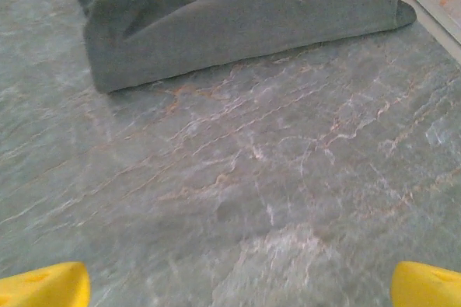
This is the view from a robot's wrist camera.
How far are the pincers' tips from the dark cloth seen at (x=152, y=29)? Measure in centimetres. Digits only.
19.2
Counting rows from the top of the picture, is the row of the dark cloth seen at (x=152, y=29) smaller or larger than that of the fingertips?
smaller
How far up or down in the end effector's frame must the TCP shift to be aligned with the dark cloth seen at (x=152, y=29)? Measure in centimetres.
up 6.3
